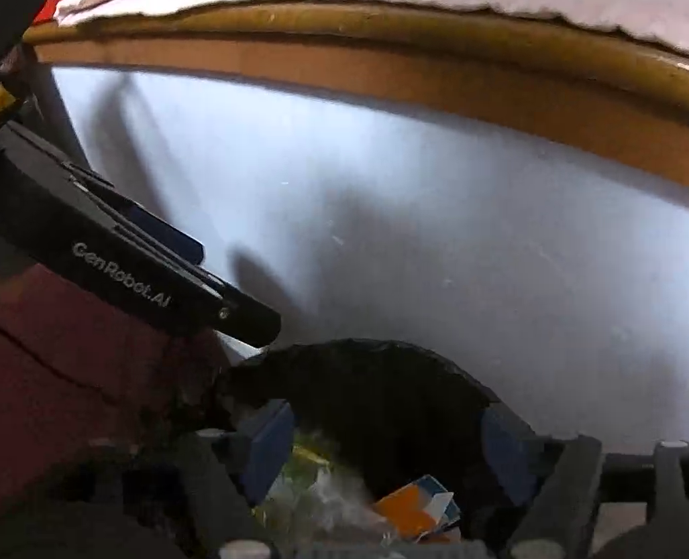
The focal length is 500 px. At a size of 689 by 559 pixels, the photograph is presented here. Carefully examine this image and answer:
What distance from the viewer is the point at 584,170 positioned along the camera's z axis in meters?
0.244

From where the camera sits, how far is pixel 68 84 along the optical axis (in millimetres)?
669

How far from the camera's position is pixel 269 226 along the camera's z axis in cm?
51.1

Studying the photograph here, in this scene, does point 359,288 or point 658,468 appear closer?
point 658,468

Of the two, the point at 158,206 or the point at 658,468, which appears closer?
the point at 658,468

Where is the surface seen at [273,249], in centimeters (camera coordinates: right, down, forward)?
(-7.7, -3.3, 53.3)

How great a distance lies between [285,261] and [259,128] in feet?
0.529

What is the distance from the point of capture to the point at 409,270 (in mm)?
400

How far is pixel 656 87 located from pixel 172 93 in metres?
0.461

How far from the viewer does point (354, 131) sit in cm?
34.5

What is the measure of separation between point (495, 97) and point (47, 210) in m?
0.197

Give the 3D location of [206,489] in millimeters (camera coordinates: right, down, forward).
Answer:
(-23, 33, 73)

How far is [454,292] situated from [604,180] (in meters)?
0.164

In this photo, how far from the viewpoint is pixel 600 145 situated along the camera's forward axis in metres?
0.201

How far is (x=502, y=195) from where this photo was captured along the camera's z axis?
0.967 ft

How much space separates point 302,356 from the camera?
38.0 cm

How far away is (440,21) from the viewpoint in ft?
0.679

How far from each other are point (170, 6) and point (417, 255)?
0.278 metres

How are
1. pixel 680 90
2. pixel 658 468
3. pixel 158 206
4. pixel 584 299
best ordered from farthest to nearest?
pixel 158 206 → pixel 584 299 → pixel 680 90 → pixel 658 468

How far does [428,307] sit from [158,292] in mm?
282

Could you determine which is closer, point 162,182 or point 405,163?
point 405,163

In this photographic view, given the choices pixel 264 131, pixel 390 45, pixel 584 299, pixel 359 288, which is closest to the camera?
pixel 390 45

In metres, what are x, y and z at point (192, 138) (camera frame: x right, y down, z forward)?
(-0.165, -0.151, 0.507)
